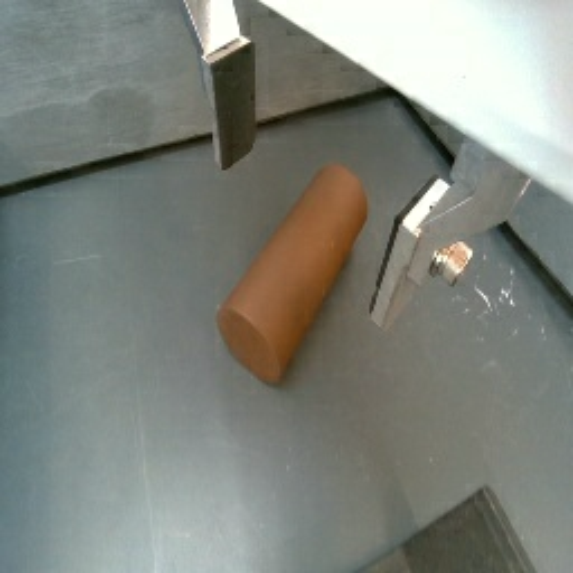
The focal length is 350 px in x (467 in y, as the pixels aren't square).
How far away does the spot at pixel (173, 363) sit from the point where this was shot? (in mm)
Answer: About 194 mm from the camera.
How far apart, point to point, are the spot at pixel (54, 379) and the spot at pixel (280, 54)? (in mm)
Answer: I'd say 243 mm.
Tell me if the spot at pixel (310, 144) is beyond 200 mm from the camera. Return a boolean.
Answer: True
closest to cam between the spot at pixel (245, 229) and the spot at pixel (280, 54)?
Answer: the spot at pixel (245, 229)
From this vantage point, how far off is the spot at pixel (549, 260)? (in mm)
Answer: Depth: 216 mm.
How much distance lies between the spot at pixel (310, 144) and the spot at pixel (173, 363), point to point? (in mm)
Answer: Straight line: 177 mm.
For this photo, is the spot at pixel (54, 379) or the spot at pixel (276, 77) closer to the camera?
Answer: Going with the spot at pixel (54, 379).
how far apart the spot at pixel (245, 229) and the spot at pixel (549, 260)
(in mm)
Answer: Roughly 195 mm in a straight line.
